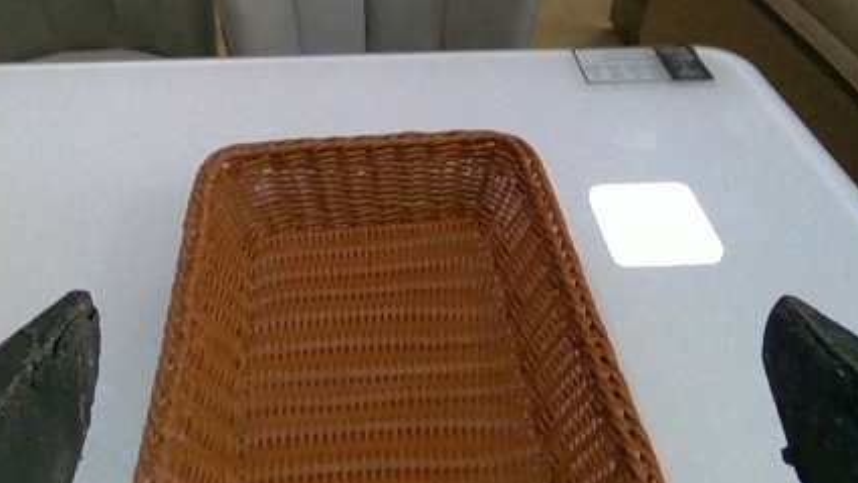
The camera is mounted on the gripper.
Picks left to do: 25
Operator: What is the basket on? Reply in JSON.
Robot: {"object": "basket", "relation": "on", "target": "white table"}
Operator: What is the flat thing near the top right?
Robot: It is a thin, pale rectangle with a dark end, like a label or card.
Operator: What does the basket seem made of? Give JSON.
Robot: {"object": "basket", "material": "woven wicker or rattan"}
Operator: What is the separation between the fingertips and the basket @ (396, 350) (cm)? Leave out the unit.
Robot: 42.7
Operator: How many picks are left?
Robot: There are 25 picks left to do.
